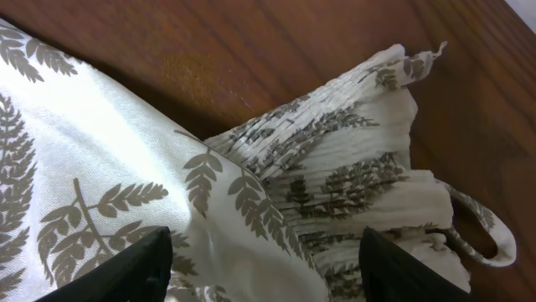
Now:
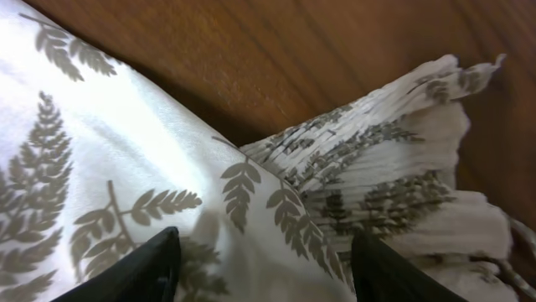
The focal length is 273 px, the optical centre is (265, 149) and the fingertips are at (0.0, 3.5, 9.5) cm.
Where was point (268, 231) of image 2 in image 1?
[229, 215]
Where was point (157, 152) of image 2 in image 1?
[122, 147]
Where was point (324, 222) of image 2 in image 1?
[289, 207]
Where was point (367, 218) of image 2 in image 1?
[328, 200]
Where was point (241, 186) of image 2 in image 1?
[203, 175]
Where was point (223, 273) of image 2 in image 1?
[189, 255]
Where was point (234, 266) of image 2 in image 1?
[199, 250]
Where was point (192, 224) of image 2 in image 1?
[158, 213]
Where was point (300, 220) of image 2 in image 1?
[260, 204]
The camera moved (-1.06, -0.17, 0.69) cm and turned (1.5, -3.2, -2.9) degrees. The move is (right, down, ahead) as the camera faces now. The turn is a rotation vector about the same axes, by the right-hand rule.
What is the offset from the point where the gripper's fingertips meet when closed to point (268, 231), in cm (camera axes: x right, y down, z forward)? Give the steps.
In image 1: (229, 215)
Lens distortion: small
With the camera's turn undone = (229, 215) rotated by (-1.5, 3.2, 2.9) degrees = (241, 221)
Shift in x = 241 - 268 = -27 px
Pixels from centre = 241 - 265 = -24 px
Depth = (focal length · move right - pixels from centre · move ahead) / shift = (273 · (-1.06) - (-24) · 0.69) / (-27) = (-289.38 - (-16.56)) / (-27) = -272.82 / (-27) = 10.1 cm
Right of the camera = (x - centre x) · depth / focal length = (268 - 265) · 10.1 / 273 = 0.1 cm
Down from the camera = (y - centre y) · depth / focal length = (231 - 149) · 10.1 / 273 = 3.0 cm
Offset = (right, down, depth) - fingertips = (0.1, 3.0, 10.1) - (0.0, 3.5, 9.5) = (0.1, -0.5, 0.6) cm
Between the fingers? maybe
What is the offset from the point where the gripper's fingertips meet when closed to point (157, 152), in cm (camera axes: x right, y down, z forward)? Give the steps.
In image 1: (122, 147)
Lens distortion: small
With the camera's turn undone = (122, 147) rotated by (-1.5, 3.2, 2.9) degrees = (141, 147)
Shift in x = 141 - 157 = -16 px
Pixels from centre = 141 - 265 = -124 px
Depth = (focal length · move right - pixels from centre · move ahead) / shift = (273 · (-1.06) - (-124) · 0.69) / (-16) = (-289.38 - (-85.56)) / (-16) = -203.82 / (-16) = 12.7 cm
Right of the camera = (x - centre x) · depth / focal length = (157 - 265) · 12.7 / 273 = -5.0 cm
Down from the camera = (y - centre y) · depth / focal length = (152 - 149) · 12.7 / 273 = 0.1 cm
Offset = (right, down, depth) - fingertips = (-5.0, 0.1, 12.7) - (0.0, 3.5, 9.5) = (-5.0, -3.4, 3.2) cm
Between the fingers? no
